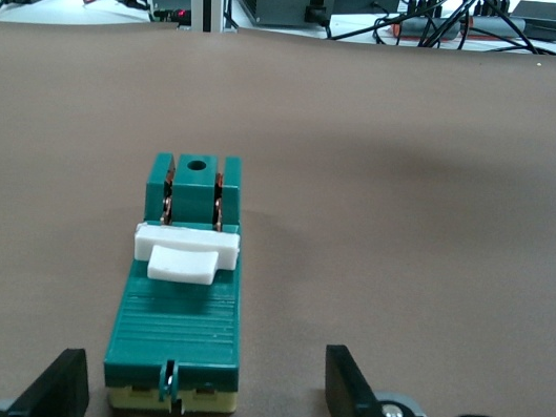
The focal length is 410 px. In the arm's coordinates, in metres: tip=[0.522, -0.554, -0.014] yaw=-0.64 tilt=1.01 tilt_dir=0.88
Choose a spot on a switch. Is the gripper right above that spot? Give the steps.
Switch: at (178, 313)
Where the gripper would land: (208, 355)
Error right in the picture ≈ -0.011 m
Error up in the picture ≈ -0.006 m, after correcting for the viewing angle (in raw pixels, the point is above the landing spot)
Picture right, in the arm's axes = (cos(yaw), sin(yaw)) = (cos(-0.64), sin(-0.64)) = (0.802, -0.597)
Picture up, in the arm's axes = (-sin(yaw), cos(yaw)) = (0.597, 0.802)
Move = error right × picture right + error up × picture up = -0.011 × (0.802, -0.597) + (-0.006) × (0.597, 0.802) = (-0.012, 0.002) m
New position = tip + move = (0.522, -0.554) + (-0.012, 0.002) = (0.510, -0.552) m
Distance to move = √((-0.012)² + 0.002²) = 0.012 m
Lined up (within 0.02 m)? 0.012 < 0.02, so yes
